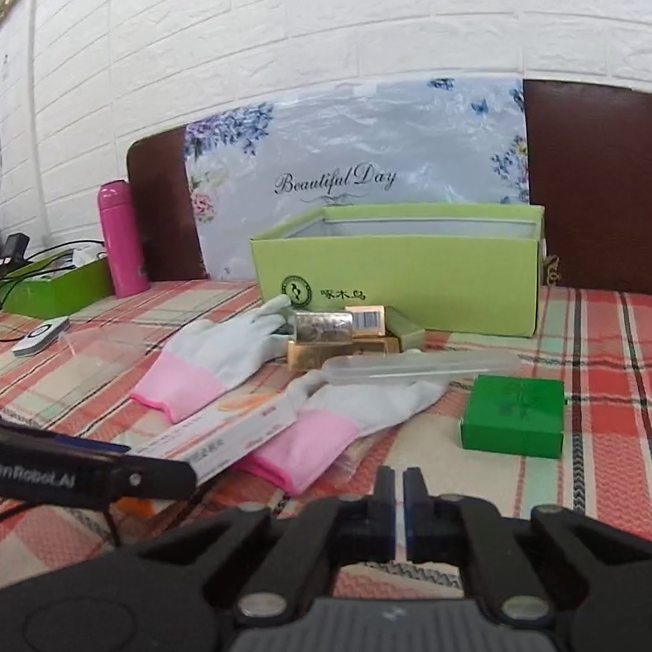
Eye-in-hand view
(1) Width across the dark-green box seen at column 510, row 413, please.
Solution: 5.9 cm
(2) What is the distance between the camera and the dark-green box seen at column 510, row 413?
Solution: 25.8 cm
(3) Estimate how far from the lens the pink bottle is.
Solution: 61.8 cm
